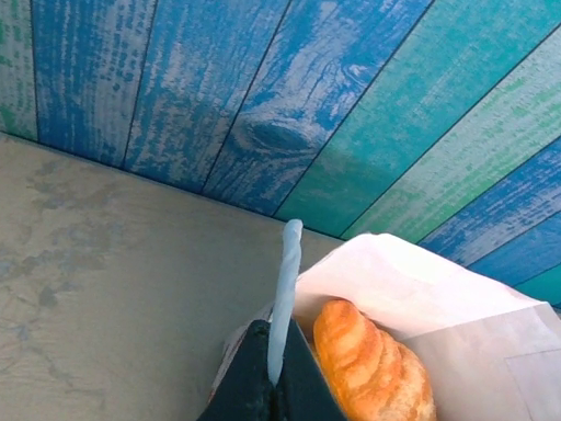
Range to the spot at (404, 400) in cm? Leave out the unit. 26.4
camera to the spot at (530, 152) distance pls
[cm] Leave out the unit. 42.2
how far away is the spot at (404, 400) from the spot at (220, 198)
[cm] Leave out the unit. 32.5
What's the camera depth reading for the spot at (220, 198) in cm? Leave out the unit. 52.3
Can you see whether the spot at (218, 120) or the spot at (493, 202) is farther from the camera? spot at (493, 202)
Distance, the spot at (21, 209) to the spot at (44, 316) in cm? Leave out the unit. 10.9
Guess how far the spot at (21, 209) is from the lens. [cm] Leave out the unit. 40.4
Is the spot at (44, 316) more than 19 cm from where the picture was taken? yes
